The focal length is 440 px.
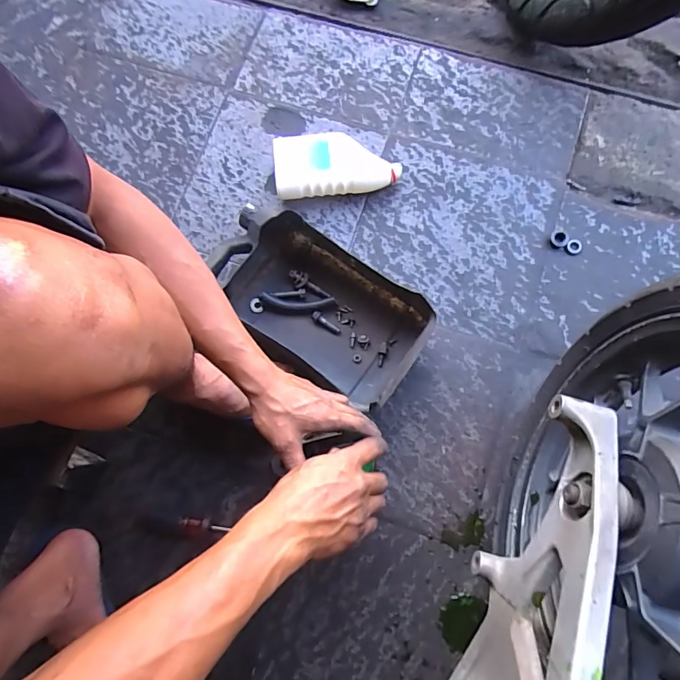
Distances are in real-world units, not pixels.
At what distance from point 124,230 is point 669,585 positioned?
52.4 centimetres

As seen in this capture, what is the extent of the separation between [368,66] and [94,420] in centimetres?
73.2

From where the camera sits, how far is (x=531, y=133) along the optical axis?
71.0 cm

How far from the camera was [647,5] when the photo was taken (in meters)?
0.570

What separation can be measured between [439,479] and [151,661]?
1.450ft

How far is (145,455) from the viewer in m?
0.649

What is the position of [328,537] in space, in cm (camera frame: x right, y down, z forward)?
(-1.0, 17.1, 37.7)

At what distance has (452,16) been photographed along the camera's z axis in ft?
2.571

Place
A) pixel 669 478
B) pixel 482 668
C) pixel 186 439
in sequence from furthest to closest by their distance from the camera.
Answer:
pixel 186 439
pixel 482 668
pixel 669 478

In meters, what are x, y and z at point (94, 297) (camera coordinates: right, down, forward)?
(-0.128, -0.022, 0.227)

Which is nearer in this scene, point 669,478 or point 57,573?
point 669,478

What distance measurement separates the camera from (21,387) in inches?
8.18

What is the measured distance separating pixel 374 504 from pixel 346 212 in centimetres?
46.3

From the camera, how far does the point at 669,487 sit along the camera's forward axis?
35.1 centimetres

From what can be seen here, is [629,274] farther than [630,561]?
Yes

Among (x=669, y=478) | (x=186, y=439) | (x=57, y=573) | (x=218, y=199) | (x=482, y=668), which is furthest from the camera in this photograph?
(x=218, y=199)

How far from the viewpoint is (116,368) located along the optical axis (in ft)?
0.801

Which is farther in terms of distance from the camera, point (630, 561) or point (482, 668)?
point (482, 668)

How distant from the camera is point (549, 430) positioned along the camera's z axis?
0.562 meters

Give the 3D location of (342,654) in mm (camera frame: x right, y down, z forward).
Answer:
(4, 425, 589)

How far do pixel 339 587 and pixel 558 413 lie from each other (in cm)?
39.6

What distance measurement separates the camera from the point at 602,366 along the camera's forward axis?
0.506 metres

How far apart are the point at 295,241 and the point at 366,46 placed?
38.6 centimetres
